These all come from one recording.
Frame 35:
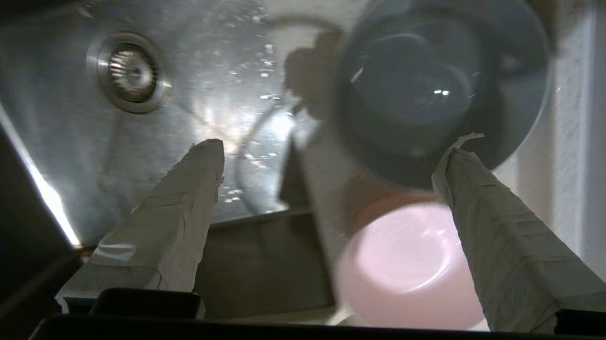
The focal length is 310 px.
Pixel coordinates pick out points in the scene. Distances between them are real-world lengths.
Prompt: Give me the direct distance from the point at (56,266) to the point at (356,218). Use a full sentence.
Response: In the real scene, the point at (56,266) and the point at (356,218) are separated by 21.2 inches, point to point.

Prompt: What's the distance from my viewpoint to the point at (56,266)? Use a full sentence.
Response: Relative to the camera, the point at (56,266) sits at a depth of 20.0 inches.

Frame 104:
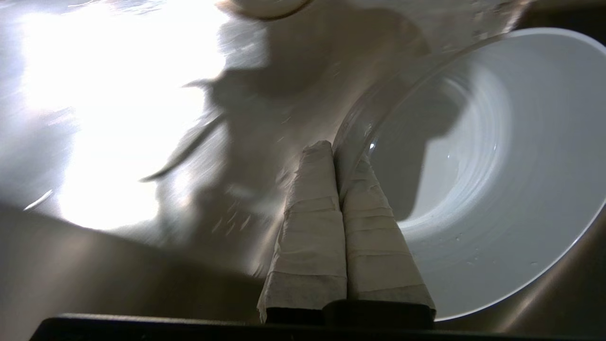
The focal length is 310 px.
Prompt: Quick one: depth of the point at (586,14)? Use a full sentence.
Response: The depth of the point at (586,14) is 9.2 inches.

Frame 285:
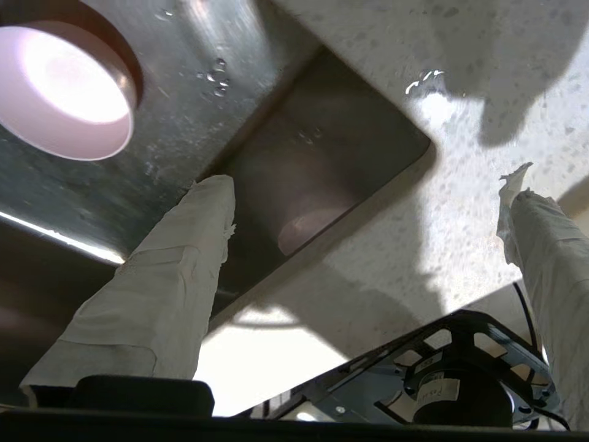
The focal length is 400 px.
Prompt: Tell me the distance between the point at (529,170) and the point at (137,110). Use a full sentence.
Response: Between the point at (529,170) and the point at (137,110), the distance is 14.4 inches.

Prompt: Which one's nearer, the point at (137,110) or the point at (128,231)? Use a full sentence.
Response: Of the two, the point at (137,110) and the point at (128,231), the one nearest the camera is the point at (137,110).

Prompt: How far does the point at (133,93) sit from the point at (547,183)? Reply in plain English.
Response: Straight-line distance, the point at (547,183) to the point at (133,93): 14.2 inches.

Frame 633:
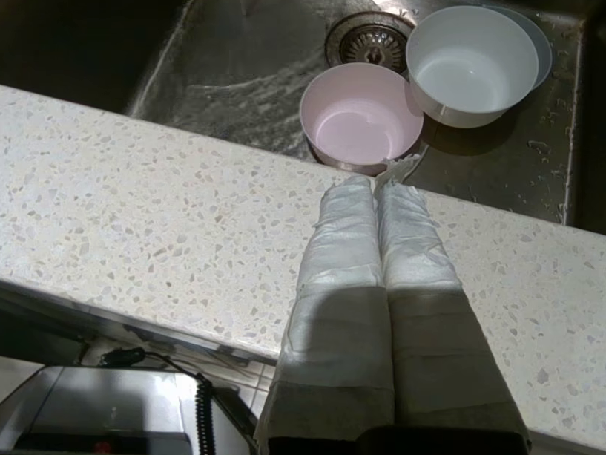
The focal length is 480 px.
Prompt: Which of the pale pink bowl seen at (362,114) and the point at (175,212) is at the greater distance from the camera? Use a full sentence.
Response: In this photo, of the pale pink bowl seen at (362,114) and the point at (175,212), the more distant one is the pale pink bowl seen at (362,114).

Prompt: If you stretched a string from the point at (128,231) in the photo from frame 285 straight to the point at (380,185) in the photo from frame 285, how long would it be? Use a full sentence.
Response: A string stretched from the point at (128,231) in the photo from frame 285 to the point at (380,185) in the photo from frame 285 would measure 17.4 inches.

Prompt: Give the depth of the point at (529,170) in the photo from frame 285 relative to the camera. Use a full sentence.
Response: The depth of the point at (529,170) in the photo from frame 285 is 6.4 inches.

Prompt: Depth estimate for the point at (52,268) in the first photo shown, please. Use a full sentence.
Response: The z-distance from the camera to the point at (52,268) in the first photo shown is 19.7 inches.

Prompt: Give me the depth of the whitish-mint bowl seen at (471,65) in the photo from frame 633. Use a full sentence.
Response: Along the camera's viewing axis, the whitish-mint bowl seen at (471,65) in the photo from frame 633 is 20.4 inches out.

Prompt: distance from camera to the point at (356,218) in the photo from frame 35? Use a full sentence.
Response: The distance from the camera to the point at (356,218) in the photo from frame 35 comes out to 10.3 inches.

